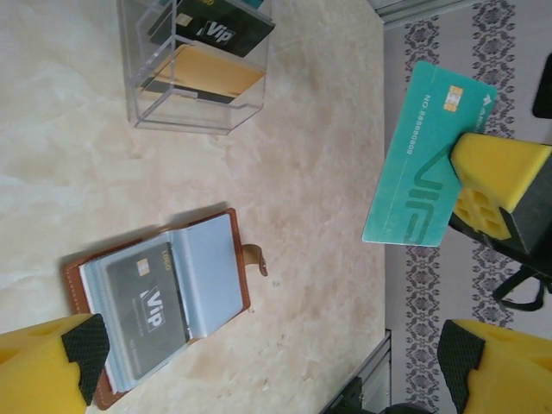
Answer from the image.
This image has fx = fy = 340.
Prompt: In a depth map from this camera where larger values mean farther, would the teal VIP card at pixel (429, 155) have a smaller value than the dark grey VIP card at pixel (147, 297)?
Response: Yes.

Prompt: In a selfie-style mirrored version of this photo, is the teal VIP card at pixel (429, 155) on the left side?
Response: Yes.

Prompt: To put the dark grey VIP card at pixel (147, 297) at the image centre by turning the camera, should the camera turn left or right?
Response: Left.

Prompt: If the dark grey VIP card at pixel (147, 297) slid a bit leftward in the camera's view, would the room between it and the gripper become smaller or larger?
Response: Larger.

